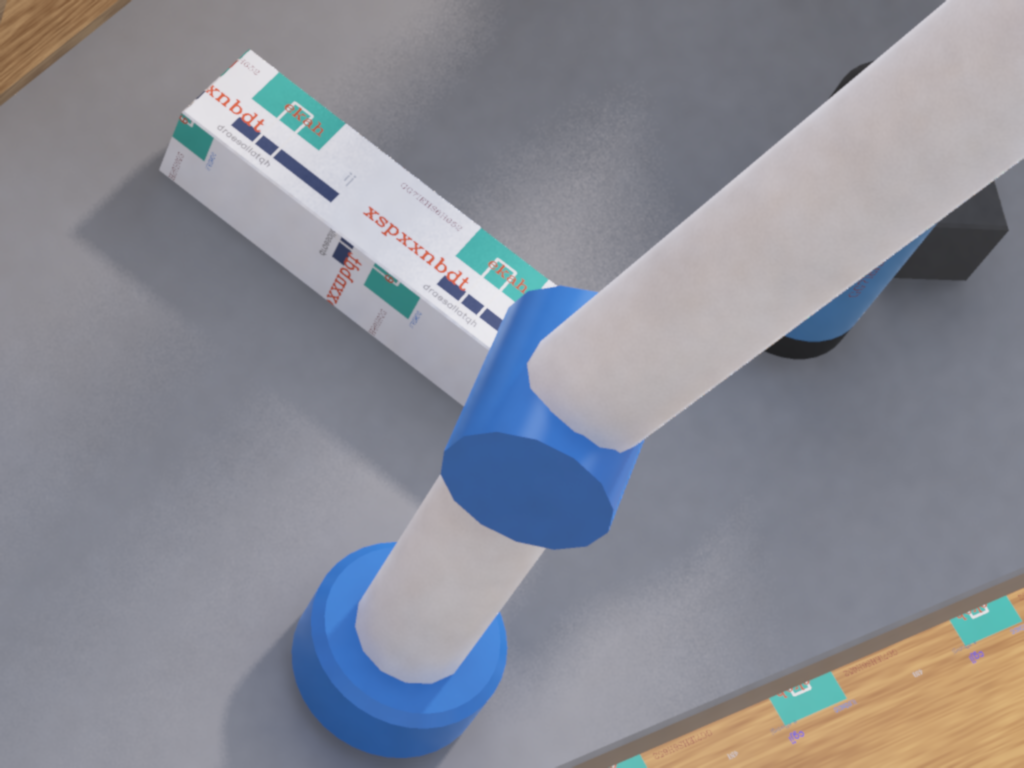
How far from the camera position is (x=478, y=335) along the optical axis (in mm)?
1067

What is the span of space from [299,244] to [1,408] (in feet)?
0.448

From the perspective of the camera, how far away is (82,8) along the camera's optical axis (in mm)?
1124

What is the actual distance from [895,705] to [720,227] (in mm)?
1518

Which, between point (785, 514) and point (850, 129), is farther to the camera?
point (785, 514)

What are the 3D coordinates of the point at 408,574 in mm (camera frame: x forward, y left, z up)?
(943, 35, -65)

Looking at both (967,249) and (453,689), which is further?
(967,249)

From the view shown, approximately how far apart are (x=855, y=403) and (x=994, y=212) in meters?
0.104

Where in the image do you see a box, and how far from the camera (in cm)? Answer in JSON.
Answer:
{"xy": [348, 221], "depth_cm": 107.4}

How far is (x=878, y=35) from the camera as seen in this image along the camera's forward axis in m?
1.277

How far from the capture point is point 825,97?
49.09 inches

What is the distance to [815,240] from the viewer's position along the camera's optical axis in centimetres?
73.9

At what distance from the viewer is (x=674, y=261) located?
0.784 m

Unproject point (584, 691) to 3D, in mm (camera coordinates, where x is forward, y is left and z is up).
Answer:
(1051, -27, -116)

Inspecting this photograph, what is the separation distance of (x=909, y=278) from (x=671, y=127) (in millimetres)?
122

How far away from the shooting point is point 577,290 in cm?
87.1

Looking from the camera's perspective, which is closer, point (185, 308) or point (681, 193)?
point (185, 308)

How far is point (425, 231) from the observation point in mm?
1084
